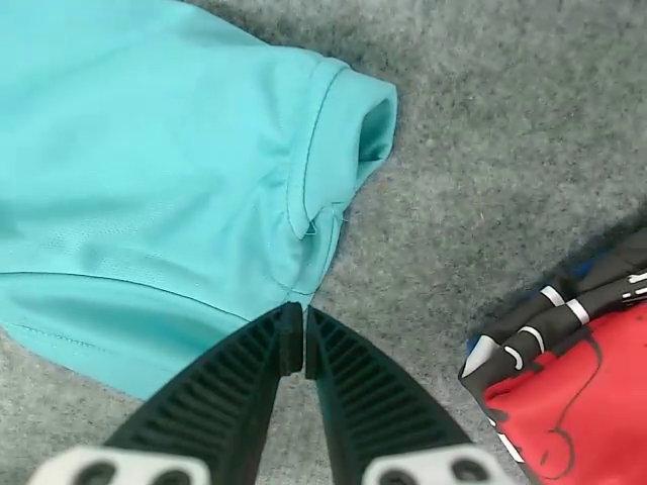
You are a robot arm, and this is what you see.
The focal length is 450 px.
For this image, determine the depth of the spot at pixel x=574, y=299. Its depth is about 0.204 m.
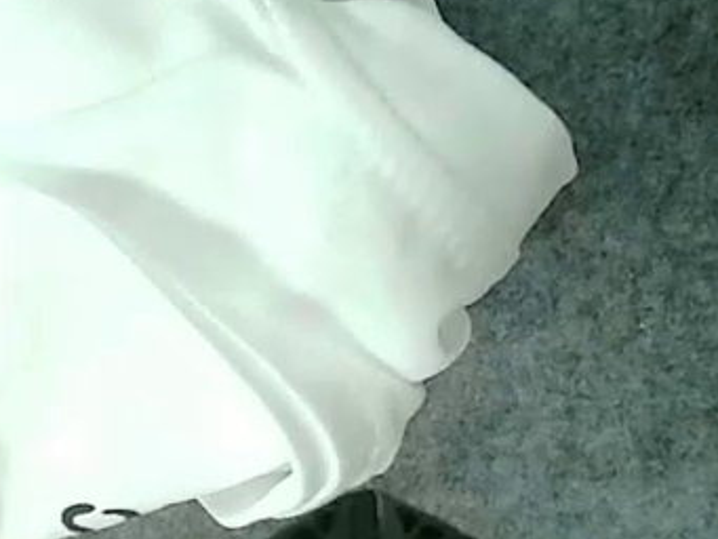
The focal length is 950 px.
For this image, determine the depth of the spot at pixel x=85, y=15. Its depth is about 0.164 m.
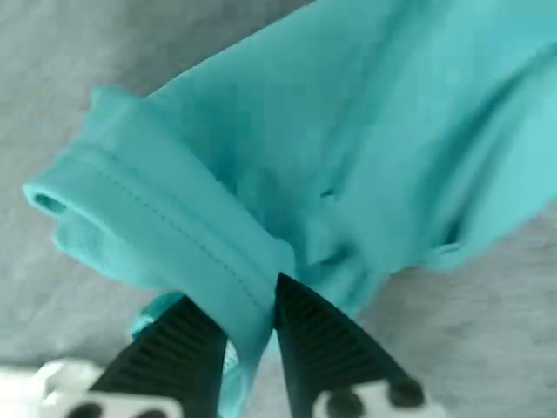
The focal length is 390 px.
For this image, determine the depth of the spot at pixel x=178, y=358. Its depth is about 0.091 m.
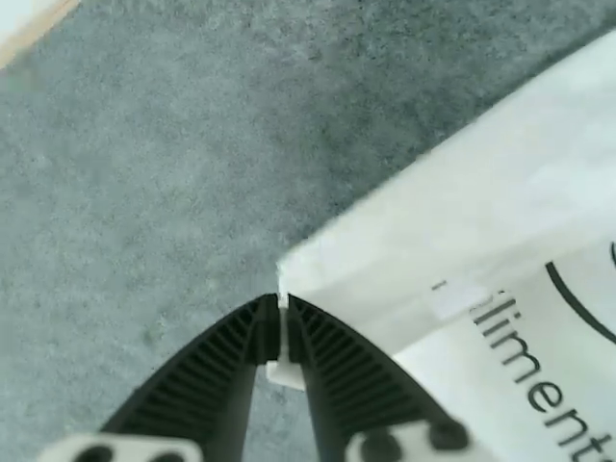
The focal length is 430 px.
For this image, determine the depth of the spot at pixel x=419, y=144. Its depth is about 0.190 m.
